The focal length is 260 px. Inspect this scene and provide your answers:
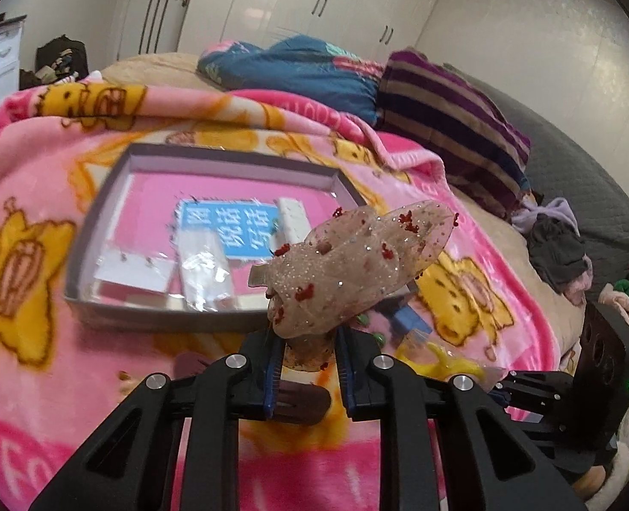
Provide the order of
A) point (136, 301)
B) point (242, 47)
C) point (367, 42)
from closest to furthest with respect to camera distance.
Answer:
point (136, 301), point (242, 47), point (367, 42)

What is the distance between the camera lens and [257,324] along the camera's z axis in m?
0.19

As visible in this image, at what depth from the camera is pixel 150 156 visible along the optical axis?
0.866 feet

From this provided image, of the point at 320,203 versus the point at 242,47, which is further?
the point at 242,47

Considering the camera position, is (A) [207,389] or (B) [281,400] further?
(B) [281,400]

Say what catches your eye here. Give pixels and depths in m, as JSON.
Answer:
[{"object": "blue card", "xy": [232, 229], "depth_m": 0.257}, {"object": "sheer beige bow hair clip", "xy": [343, 268], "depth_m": 0.094}, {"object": "white earring card", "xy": [138, 268], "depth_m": 0.175}, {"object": "shallow grey box", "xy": [95, 216], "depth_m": 0.170}]

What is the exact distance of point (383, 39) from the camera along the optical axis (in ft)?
6.58

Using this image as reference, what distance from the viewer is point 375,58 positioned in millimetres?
2183

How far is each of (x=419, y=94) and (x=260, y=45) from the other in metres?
2.15

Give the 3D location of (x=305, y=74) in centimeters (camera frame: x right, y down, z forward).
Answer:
(-2.1, -46.8, 56.7)

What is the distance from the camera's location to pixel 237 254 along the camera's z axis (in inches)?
9.48

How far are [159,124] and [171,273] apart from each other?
32.9 cm

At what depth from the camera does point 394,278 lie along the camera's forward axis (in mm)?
96

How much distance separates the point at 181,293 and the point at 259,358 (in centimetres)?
13.6

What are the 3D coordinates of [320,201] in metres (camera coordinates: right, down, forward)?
(0.008, -0.076, 0.364)

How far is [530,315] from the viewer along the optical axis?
36.4cm

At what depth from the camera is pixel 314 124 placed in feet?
1.66

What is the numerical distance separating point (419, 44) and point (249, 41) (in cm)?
182.8
